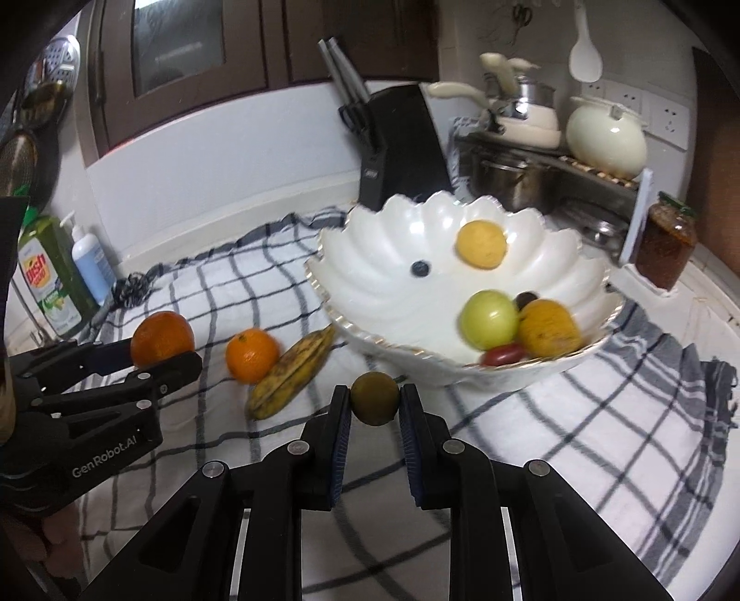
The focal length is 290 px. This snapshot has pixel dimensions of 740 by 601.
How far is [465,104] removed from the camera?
459 mm

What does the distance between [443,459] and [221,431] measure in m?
0.186

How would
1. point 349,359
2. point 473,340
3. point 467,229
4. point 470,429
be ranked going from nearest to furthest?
1. point 470,429
2. point 473,340
3. point 349,359
4. point 467,229

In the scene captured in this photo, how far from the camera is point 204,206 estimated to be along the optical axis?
1.381ft

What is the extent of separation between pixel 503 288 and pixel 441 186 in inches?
11.35

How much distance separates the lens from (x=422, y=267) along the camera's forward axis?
30.1 centimetres

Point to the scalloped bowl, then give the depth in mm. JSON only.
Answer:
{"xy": [370, 268], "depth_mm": 308}

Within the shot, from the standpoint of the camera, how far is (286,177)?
46.5 centimetres

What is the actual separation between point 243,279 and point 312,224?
152mm

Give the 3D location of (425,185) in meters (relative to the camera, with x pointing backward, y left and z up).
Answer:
(-0.465, -0.092, 0.236)

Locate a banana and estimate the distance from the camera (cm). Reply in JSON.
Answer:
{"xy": [291, 372], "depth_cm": 20.1}

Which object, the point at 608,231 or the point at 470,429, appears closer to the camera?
the point at 470,429

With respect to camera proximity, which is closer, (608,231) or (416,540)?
(416,540)

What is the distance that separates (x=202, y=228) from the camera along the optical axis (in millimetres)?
428

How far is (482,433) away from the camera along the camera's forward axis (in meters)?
0.178

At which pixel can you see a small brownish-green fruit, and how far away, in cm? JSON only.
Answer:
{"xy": [373, 398], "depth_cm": 11.2}

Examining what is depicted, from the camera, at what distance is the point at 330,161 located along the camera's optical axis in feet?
1.582

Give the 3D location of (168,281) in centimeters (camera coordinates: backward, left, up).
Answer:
(-36.2, 32.3, 5.7)

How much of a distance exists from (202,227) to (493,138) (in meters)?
0.558

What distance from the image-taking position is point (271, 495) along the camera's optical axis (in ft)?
0.180
